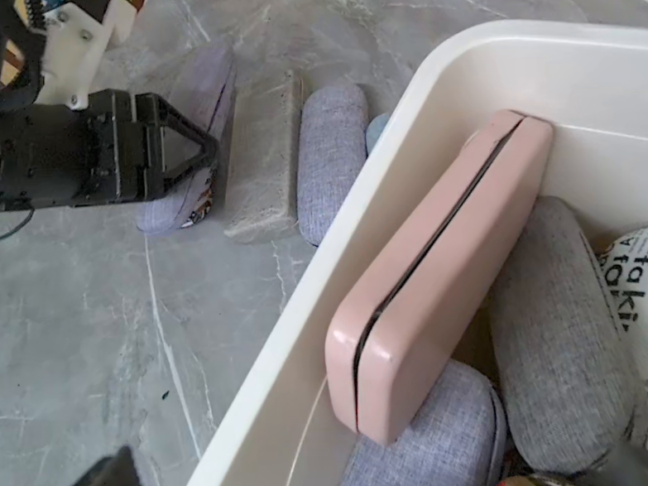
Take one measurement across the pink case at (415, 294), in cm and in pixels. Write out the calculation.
Actual size ≈ 16.4 cm
Endpoints: (342, 422), (519, 114)
Size in the image = √((519 − 342)² + (422 − 114)²) = 355 px
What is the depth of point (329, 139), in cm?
47.1
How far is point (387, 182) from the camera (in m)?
0.25
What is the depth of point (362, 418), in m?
0.22
